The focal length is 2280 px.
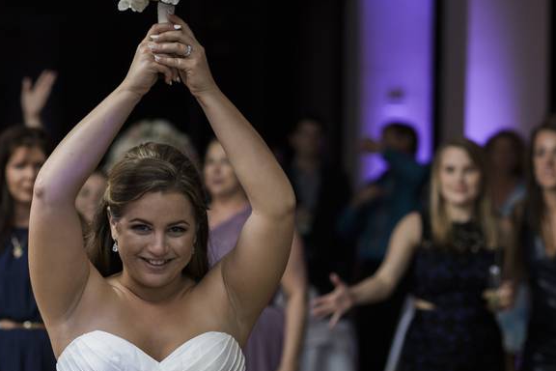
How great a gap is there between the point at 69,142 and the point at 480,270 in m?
4.07

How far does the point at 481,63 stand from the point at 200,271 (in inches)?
394

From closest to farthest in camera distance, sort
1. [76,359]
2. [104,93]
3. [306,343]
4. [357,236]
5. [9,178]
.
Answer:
1. [76,359]
2. [9,178]
3. [306,343]
4. [357,236]
5. [104,93]

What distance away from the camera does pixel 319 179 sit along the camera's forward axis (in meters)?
14.2

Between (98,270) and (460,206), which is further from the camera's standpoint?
(460,206)

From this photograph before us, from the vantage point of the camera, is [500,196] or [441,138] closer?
[500,196]

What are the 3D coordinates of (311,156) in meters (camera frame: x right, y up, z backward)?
(0.21, 0.18, -14.24)

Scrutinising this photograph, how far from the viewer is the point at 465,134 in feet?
46.8

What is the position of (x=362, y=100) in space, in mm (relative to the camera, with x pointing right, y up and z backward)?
(618, 618, -16730)

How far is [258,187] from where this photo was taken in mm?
4190

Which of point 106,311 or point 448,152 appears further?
point 448,152

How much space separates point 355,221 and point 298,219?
344 mm

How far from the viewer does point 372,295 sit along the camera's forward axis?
302 inches

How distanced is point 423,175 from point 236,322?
8959 mm

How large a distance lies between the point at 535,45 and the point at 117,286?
405 inches

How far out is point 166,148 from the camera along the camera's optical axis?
4330 millimetres

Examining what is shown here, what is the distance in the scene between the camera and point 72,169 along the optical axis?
4.00 meters

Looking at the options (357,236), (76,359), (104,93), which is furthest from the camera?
(104,93)

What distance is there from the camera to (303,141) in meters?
14.0

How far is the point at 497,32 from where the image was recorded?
1443 centimetres

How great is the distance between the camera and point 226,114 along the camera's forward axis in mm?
4085

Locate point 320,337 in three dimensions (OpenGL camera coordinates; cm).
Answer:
(20, -72, -1085)

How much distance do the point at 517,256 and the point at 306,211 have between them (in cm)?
574
